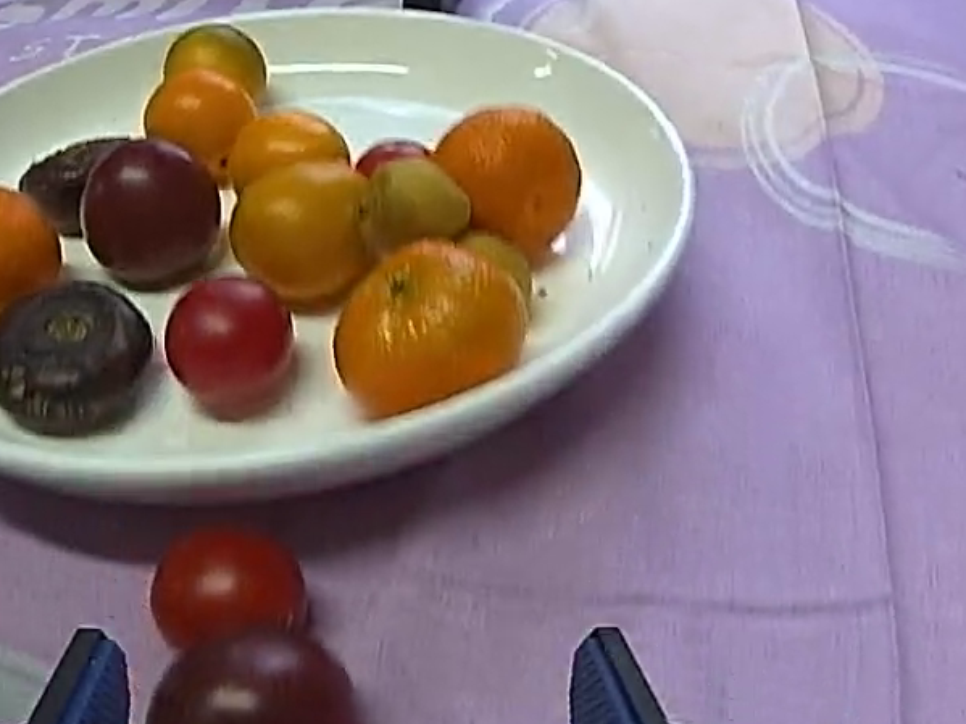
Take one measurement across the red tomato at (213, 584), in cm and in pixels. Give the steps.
Real size ~ 3.1 cm
Edge pixels: (150, 596), (301, 568)
Size in the image = sqrt((301 - 150)**2 + (596 - 568)**2) = 154 px
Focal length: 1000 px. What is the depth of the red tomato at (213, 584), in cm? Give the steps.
Distance from the camera = focal length * real size / size in the image = 1000 * 3.1 / 154 = 20.1 cm
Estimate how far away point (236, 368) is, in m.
0.229
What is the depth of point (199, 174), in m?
0.273
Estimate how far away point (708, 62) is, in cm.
36.4
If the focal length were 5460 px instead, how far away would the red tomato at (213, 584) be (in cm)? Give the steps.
Distance from the camera = focal length * real size / size in the image = 5460 * 3.1 / 154 = 109.9 cm
